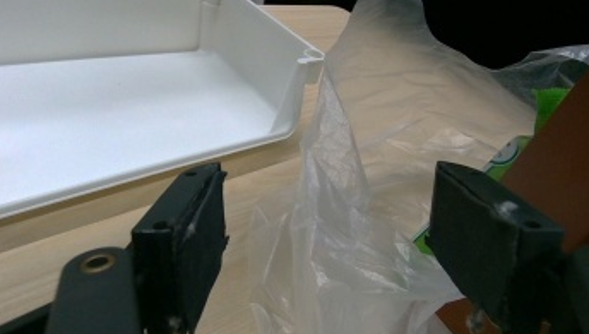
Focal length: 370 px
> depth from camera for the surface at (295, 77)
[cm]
around 30.0cm
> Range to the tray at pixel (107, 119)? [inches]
around 12.0in
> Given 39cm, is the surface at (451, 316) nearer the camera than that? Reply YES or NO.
YES
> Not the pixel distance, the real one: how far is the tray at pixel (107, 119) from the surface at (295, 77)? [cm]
around 15.8cm
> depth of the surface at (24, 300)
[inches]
around 7.5in
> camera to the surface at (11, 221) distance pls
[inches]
around 8.6in
